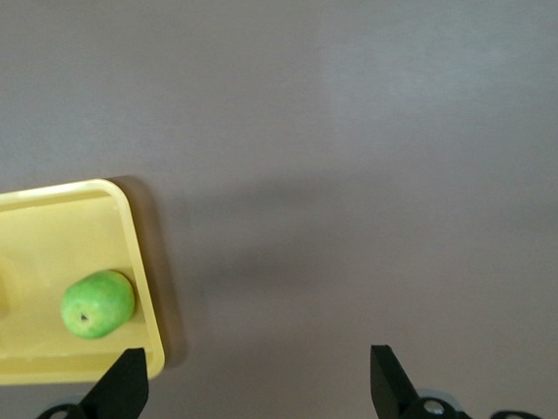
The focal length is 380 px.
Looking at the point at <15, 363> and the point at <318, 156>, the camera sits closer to the point at <318, 156>.
